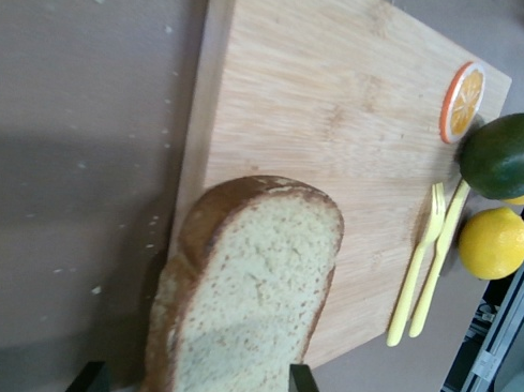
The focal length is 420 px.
The slice near (245,283) lies roughly 2 inches from the fingertips.
To be in line with the cutting board near (323,84), the fingertips should slide 2 inches to the right.
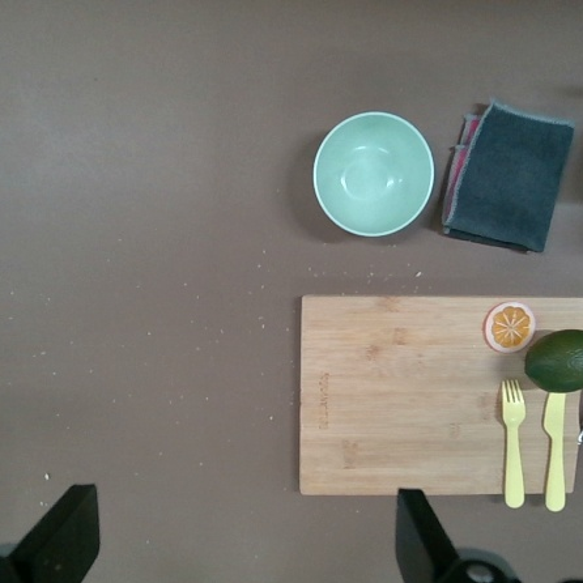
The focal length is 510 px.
The cutting board near (403,375) lies roughly 17 inches from the fingertips.
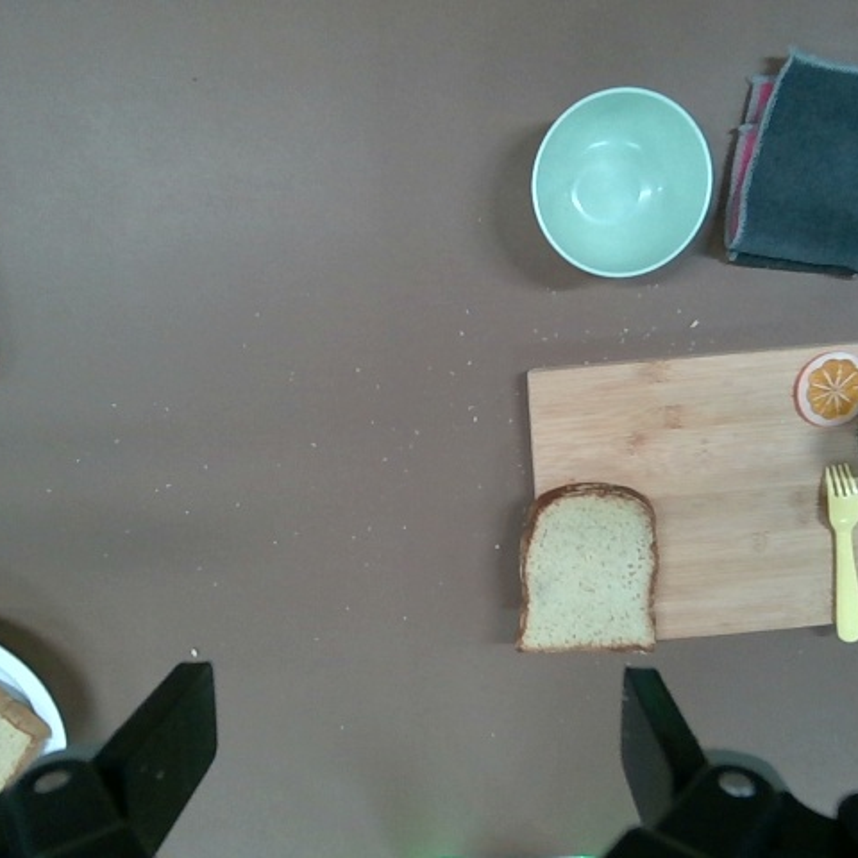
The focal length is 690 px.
The slice near (587,537) lies roughly 15 inches from the fingertips.
